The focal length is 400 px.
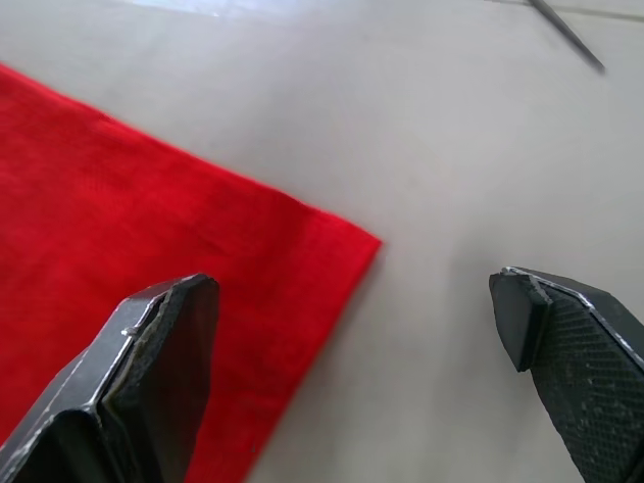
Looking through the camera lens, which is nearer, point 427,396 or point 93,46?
point 427,396

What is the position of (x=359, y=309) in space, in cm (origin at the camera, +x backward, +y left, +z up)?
(-11.2, -1.0, -1.9)

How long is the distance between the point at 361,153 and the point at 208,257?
0.061 m

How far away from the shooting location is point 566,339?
0.074 meters

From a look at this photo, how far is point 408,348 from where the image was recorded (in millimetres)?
106

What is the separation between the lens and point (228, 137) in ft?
0.474

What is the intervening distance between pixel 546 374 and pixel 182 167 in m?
0.124

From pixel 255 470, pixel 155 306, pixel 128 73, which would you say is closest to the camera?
pixel 155 306

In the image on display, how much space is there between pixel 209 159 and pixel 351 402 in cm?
9.3

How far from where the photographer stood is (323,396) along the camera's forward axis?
0.338ft

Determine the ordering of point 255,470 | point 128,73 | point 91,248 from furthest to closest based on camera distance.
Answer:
point 128,73 → point 91,248 → point 255,470

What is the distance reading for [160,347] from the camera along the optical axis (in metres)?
0.063

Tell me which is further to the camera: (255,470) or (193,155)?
(193,155)

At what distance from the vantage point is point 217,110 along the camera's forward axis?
151 millimetres

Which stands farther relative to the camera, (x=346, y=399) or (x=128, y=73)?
(x=128, y=73)

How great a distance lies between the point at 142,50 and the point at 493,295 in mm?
172

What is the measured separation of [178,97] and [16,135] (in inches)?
2.59

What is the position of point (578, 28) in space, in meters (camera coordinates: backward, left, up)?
(-0.154, -0.101, 0.084)

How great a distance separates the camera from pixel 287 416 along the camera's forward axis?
10.1cm

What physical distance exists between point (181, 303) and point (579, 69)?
160mm

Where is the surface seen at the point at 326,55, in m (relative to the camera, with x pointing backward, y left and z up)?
(-0.160, -0.002, 0.075)

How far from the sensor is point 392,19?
166mm

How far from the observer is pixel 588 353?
0.068 metres
